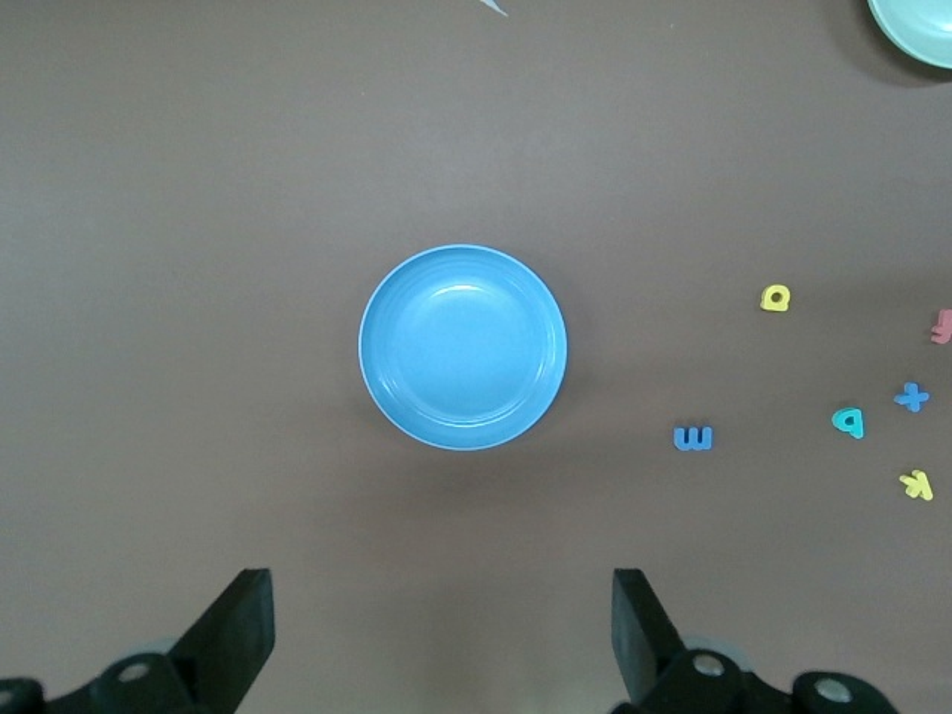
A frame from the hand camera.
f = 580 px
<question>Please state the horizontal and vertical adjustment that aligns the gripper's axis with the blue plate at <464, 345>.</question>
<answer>0.6 centimeters to the left and 4.4 centimeters up.</answer>
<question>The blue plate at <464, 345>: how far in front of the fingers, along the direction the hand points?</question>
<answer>40.6 centimeters.</answer>
